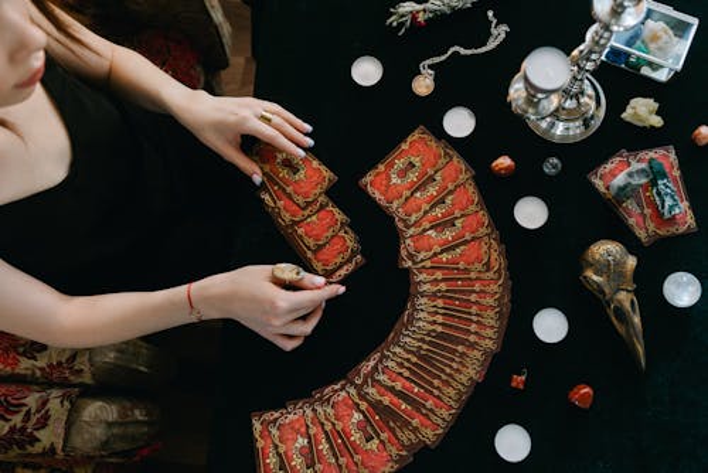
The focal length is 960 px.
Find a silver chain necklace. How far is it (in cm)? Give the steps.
Location: (429, 74)
Endpoints: (412, 87), (506, 24)
Apparent size = √((506 − 412)² + (87 − 24)²) = 113 px
Actual size ≈ 11.8 cm
Distance = focal length × actual size / apparent size = 960 × 11.8 / 113 = 100.2 cm
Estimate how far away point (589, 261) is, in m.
0.945
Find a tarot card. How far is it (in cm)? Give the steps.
Location: (480, 264)
Endpoints: (411, 278), (504, 257)
Apparent size = √((504 − 411)² + (278 − 257)²) = 95 px
Actual size ≈ 9.7 cm
Distance = focal length × actual size / apparent size = 960 × 9.7 / 95 = 98.0 cm
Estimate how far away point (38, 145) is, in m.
0.922
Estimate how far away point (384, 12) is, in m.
1.021
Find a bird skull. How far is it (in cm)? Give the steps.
Location: (615, 291)
Endpoints: (598, 241), (643, 370)
Apparent size = √((643 − 598)² + (370 − 241)²) = 137 px
Actual size ≈ 13.4 cm
Distance = focal length × actual size / apparent size = 960 × 13.4 / 137 = 93.9 cm
